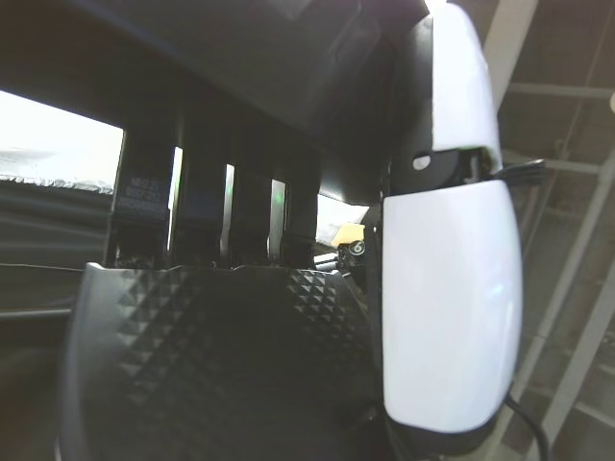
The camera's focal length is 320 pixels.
**Question:** Checking: how far is the spot at pixel <563, 380> from my camera right now (centimetres)? Answer in a sentence.
**Answer:** The spot at pixel <563, 380> is at a depth of 194.3 cm.

**Question:** Is it more than 200 cm from the camera to the spot at pixel <525, 205>? Reply YES or NO.
**Answer:** YES

**Question:** If you measured straight from the spot at pixel <58, 119> to the spot at pixel <525, 205> with a ruler, what would you get (centimetres)? Answer in a sentence.
**Answer:** From the spot at pixel <58, 119> to the spot at pixel <525, 205> it is 283.0 cm.

**Question:** Say the depth of the spot at pixel <42, 170>. Answer in centimetres. Answer in a sentence.
**Answer:** The estimated depth of the spot at pixel <42, 170> from the camera is 27.5 cm.

